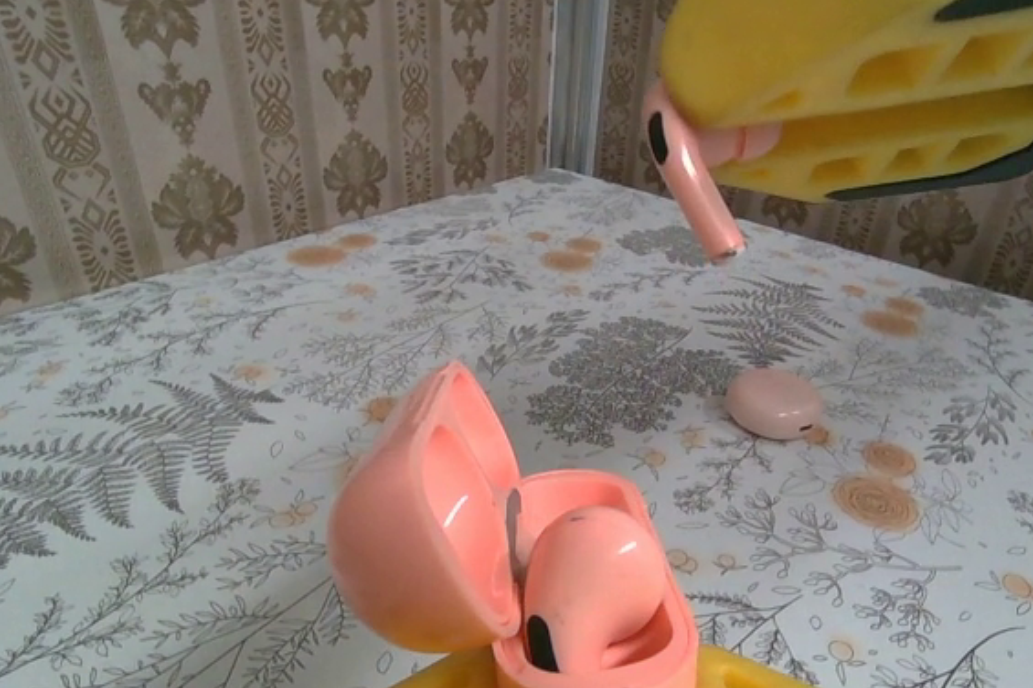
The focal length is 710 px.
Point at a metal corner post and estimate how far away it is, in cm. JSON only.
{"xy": [587, 48], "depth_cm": 74.3}
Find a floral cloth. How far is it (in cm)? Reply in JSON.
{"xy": [946, 560], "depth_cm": 30.0}
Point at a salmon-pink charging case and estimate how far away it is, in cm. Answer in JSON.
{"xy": [425, 520], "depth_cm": 6.0}
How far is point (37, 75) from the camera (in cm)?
40.5
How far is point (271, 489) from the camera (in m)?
0.299
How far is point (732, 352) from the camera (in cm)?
44.3
